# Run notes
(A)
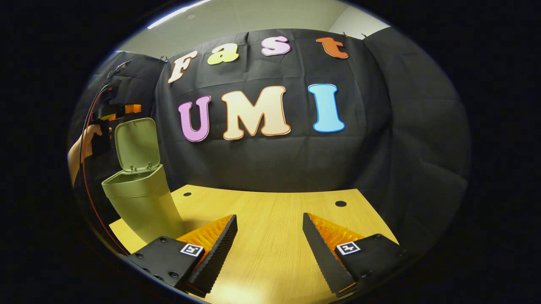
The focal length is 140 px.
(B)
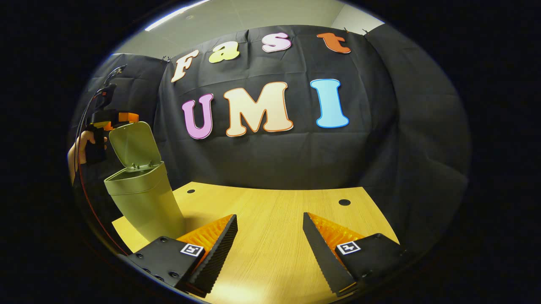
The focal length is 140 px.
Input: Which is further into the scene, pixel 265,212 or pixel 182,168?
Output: Pixel 182,168.
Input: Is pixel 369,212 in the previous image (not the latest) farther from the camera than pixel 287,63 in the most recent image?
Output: No.
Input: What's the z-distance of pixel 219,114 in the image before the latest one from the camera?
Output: Approximately 27.9 inches.
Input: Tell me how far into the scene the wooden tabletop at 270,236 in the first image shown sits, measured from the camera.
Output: Approximately 16.0 inches.
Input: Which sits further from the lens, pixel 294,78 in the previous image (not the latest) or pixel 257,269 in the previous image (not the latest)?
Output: Pixel 294,78 in the previous image (not the latest).
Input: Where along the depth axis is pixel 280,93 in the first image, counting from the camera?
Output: Approximately 24.2 inches.
